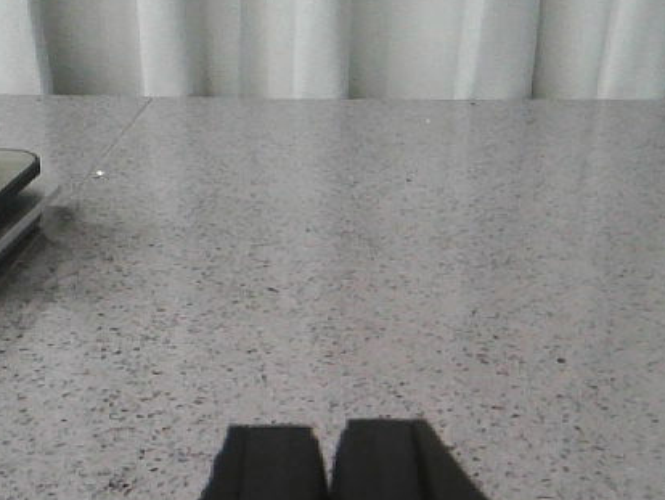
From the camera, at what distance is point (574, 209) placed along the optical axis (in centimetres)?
45.4

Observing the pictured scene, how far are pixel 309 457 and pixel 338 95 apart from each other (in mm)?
619

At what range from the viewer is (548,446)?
0.849ft

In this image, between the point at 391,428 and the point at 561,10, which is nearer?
the point at 391,428

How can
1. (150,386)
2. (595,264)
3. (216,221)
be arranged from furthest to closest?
1. (216,221)
2. (595,264)
3. (150,386)

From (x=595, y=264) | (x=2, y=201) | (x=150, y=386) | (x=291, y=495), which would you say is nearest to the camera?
(x=291, y=495)

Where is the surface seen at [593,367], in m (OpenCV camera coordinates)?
(0.098, 0.044, 0.302)

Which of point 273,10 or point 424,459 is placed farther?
point 273,10

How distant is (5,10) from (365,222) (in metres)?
0.408

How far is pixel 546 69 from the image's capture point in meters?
0.714

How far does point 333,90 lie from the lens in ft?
2.272

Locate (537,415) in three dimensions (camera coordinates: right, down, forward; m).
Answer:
(0.070, 0.057, 0.273)

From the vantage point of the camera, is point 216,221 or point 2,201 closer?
point 2,201

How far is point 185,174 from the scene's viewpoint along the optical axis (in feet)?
1.634

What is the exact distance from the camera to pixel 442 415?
0.272 m

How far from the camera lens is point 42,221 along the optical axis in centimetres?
42.5

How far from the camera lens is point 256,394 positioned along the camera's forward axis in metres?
0.280

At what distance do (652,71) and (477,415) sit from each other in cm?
52.0

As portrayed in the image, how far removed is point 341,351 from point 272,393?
0.039 m

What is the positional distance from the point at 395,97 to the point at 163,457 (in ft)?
1.717

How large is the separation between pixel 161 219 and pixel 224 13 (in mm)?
321

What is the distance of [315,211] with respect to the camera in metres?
0.444

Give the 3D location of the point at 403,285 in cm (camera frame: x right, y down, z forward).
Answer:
(3.3, 1.6, 36.2)
